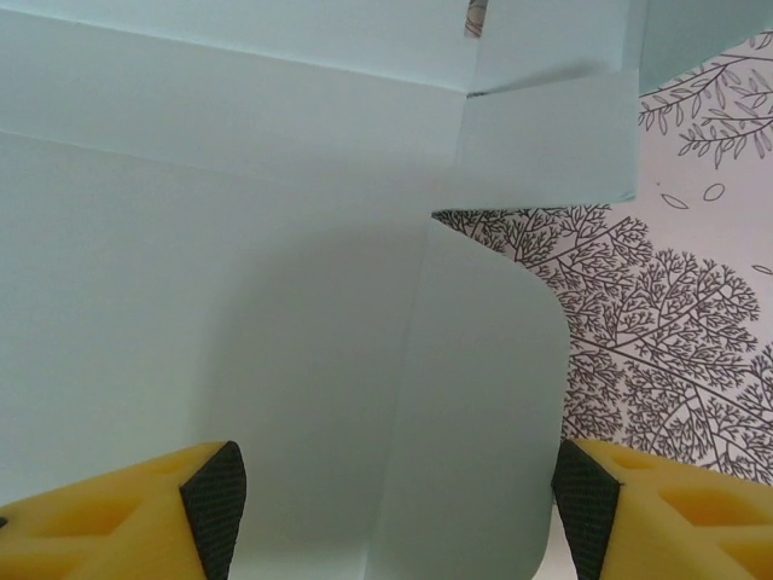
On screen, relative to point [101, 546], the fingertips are higher.
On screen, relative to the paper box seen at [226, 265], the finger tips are lower.
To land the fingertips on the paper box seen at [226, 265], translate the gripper 4.6 cm to the left, 2.3 cm up and 4.6 cm forward.
